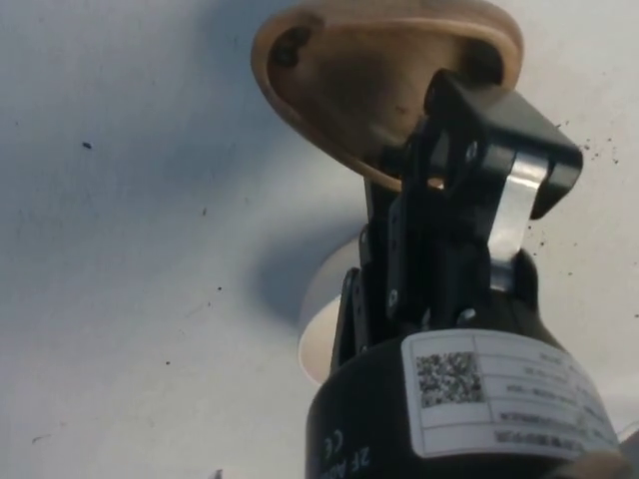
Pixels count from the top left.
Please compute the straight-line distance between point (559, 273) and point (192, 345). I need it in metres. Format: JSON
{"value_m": 0.256}

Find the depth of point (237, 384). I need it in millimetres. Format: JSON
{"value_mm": 449}

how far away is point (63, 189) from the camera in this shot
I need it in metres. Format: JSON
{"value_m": 0.299}

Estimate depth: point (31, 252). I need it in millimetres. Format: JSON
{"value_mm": 324}

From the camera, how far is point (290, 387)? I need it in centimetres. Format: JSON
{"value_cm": 46.4}

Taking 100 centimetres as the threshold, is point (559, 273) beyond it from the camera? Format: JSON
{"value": false}

